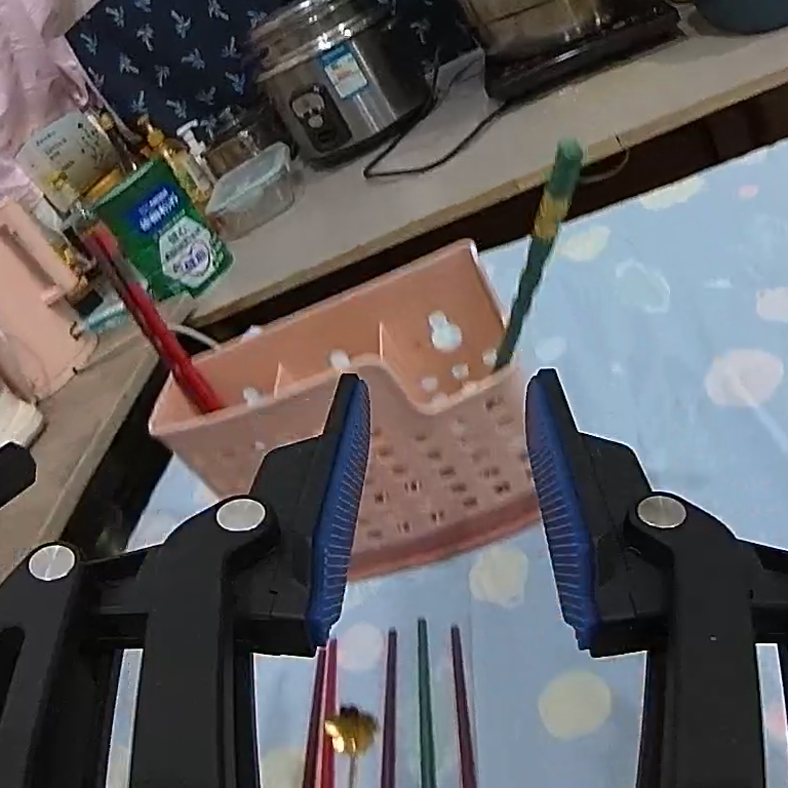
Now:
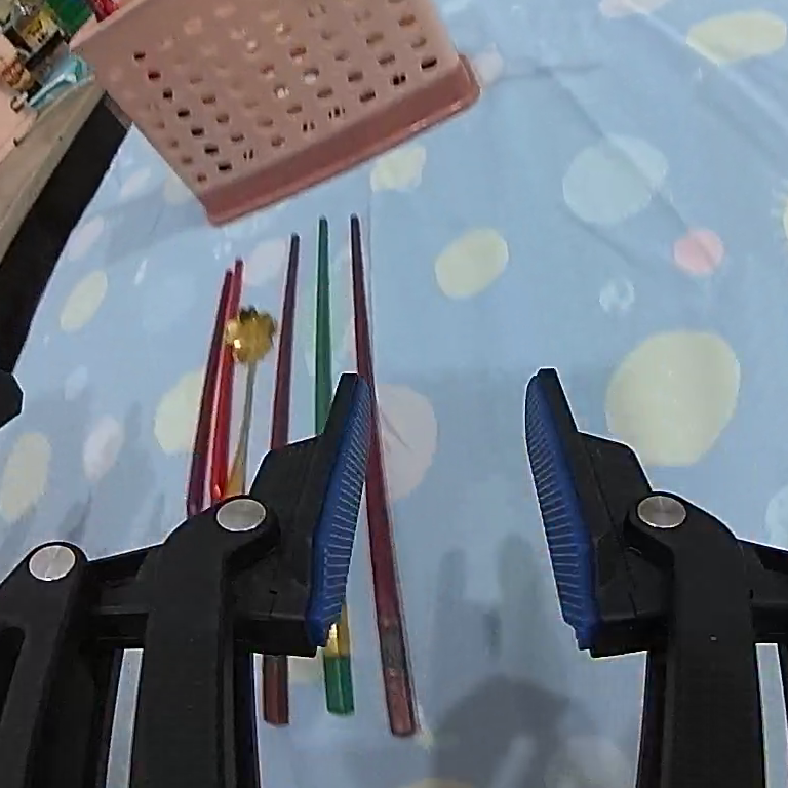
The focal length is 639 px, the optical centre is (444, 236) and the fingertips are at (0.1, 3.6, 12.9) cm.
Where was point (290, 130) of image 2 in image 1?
[387, 526]
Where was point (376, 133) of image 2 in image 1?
[475, 531]
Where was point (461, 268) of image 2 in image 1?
[565, 710]
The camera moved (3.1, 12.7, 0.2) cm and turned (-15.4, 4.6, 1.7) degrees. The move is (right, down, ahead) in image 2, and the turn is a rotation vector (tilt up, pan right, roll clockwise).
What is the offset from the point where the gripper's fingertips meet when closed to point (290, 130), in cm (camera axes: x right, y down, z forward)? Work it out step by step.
Same point in image 1: (387, 526)
Lens distortion: too large to triangulate
Estimated depth ≈ 34.1 cm
Right of the camera ≈ -8.5 cm
Down from the camera ≈ -5.8 cm
Offset = (right, down, depth) − fingertips = (-8.5, -5.8, 34.1) − (0.1, 3.6, 12.9) = (-8.6, -9.4, 21.2) cm
If I closed now, would that point be between the fingertips? no
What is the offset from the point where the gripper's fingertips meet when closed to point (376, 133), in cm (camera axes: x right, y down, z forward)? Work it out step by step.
Same point in image 1: (475, 531)
Lens distortion: too large to triangulate
Estimated depth ≈ 35.2 cm
Right of the camera = (x − centre x) × depth / focal length = (376 − 444) × 35.2 / 639 = -3.7 cm
Down from the camera = (y − centre y) × depth / focal length = (133 − 236) × 35.2 / 639 = -5.7 cm
Offset = (right, down, depth) − fingertips = (-3.7, -5.7, 35.2) − (0.1, 3.6, 12.9) = (-3.8, -9.3, 22.3) cm
If I closed now, would that point be between the fingertips? no
